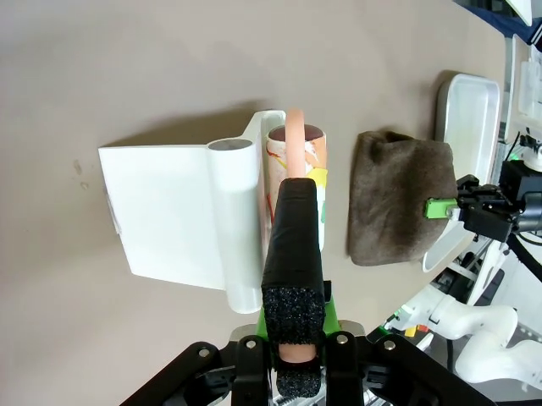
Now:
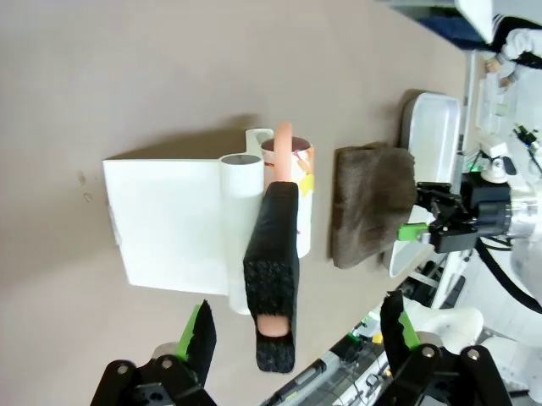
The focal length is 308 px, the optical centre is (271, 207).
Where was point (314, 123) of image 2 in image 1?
[336, 105]
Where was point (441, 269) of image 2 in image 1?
[481, 261]
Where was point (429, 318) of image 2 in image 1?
[462, 315]
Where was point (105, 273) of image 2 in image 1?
[107, 262]
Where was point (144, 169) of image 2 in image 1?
[137, 156]
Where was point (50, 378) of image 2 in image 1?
[55, 363]
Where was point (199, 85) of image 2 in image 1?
[200, 65]
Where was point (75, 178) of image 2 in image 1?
[71, 167]
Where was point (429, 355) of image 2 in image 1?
on the gripper
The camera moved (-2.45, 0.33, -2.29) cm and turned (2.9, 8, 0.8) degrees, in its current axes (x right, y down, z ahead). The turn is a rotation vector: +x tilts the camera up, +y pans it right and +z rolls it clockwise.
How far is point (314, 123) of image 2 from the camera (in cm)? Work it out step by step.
Same point in image 1: (336, 105)
Lens distortion: too large to triangulate
Depth by eye ≈ 32.3 cm
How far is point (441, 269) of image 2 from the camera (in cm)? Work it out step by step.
Same point in image 1: (481, 261)
Lens distortion: too large to triangulate
Depth by eye ≈ 202.9 cm
